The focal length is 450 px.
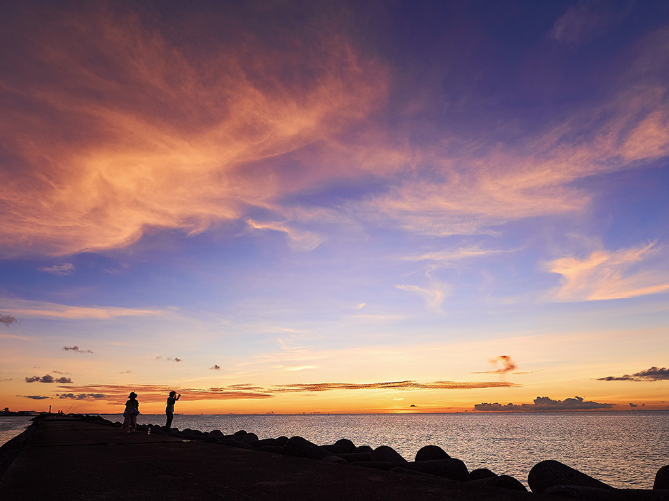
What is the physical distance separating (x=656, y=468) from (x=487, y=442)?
90.7 feet

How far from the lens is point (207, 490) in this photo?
605 cm

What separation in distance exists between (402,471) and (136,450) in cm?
743

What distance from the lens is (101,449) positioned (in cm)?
1254

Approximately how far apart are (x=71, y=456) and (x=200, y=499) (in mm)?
7983

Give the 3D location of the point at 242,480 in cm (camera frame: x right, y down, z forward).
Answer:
(-144, 355, 679)

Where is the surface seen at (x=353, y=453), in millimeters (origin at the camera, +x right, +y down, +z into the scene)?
(510, 6515, 14591)

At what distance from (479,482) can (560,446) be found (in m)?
59.4

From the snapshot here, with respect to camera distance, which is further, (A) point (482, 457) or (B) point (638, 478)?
(A) point (482, 457)

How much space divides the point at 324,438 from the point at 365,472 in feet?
224

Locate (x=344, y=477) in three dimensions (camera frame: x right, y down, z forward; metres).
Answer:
(0.10, 3.50, 6.97)

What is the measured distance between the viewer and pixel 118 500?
553 centimetres

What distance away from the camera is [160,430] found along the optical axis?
1113 inches

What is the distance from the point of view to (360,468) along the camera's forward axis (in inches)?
318

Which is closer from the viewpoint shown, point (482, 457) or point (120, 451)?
point (120, 451)

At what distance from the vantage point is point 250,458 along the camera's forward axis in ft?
31.3

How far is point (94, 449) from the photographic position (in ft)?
41.6

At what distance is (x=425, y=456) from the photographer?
12.3 metres

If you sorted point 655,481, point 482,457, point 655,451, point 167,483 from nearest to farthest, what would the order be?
point 167,483
point 655,481
point 482,457
point 655,451

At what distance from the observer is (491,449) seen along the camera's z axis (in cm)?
5208

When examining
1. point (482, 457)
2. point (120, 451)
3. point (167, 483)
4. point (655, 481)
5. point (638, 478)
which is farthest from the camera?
point (482, 457)

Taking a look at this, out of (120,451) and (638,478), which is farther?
(638,478)

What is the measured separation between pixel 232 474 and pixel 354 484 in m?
2.22
